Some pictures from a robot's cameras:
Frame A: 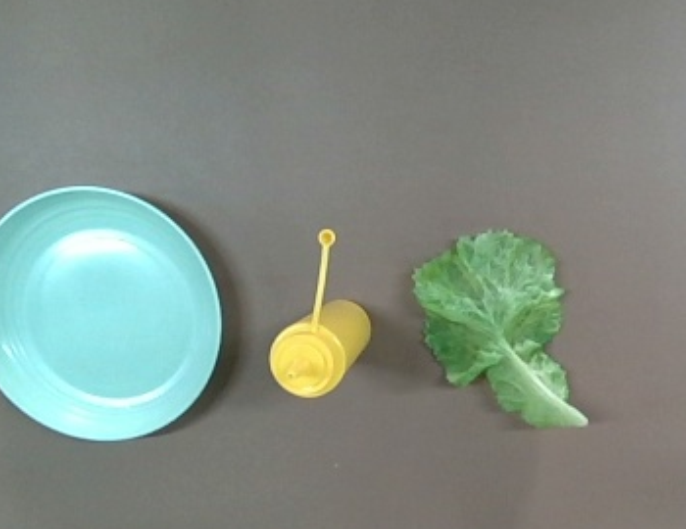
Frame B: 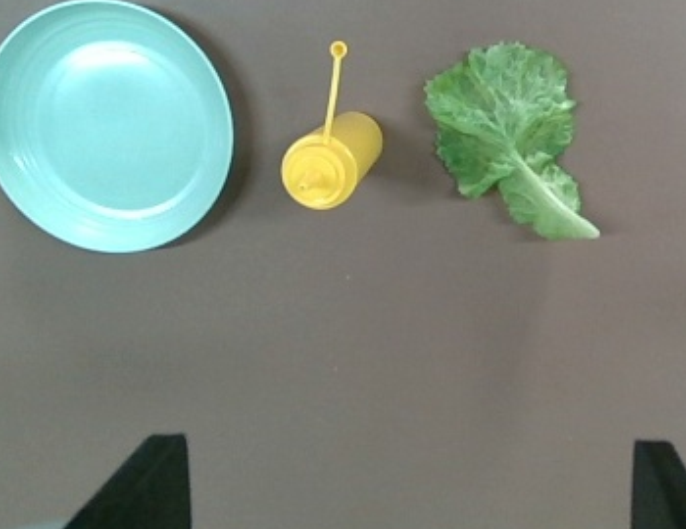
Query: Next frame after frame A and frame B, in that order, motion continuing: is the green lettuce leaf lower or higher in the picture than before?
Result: higher
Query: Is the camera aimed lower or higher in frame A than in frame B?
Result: higher
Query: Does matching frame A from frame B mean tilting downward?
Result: no
